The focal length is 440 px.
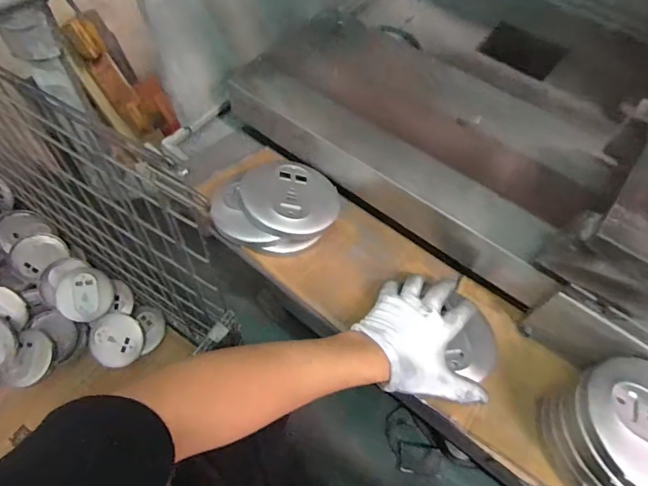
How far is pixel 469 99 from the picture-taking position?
64.0 cm

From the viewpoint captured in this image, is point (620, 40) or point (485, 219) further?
point (620, 40)

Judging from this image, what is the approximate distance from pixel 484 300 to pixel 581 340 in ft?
0.370

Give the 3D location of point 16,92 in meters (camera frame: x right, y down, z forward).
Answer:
(-0.429, -0.210, 0.584)

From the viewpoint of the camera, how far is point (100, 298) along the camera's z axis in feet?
3.392

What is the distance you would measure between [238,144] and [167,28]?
19.4 centimetres

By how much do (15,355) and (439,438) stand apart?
1039 mm

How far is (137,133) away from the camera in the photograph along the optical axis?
1.438 metres

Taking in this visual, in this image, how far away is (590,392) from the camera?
0.431 meters

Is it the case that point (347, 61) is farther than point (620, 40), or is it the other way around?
point (620, 40)

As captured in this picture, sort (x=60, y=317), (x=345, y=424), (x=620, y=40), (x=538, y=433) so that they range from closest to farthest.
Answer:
(x=538, y=433) < (x=620, y=40) < (x=60, y=317) < (x=345, y=424)

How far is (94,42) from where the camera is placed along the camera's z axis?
1.215 metres

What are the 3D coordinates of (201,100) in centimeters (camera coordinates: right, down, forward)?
(-19.8, -22.9, 69.7)

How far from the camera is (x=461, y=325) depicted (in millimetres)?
511

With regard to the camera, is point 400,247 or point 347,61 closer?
point 400,247

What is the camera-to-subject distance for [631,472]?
0.395 meters

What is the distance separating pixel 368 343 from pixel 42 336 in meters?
0.903

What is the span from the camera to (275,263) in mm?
559

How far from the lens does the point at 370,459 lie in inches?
45.83

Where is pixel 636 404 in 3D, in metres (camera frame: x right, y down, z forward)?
(0.287, 0.149, 0.429)

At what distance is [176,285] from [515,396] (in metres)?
0.625

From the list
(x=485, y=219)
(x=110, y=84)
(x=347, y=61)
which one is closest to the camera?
(x=485, y=219)

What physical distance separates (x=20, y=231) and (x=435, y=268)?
1.001 meters
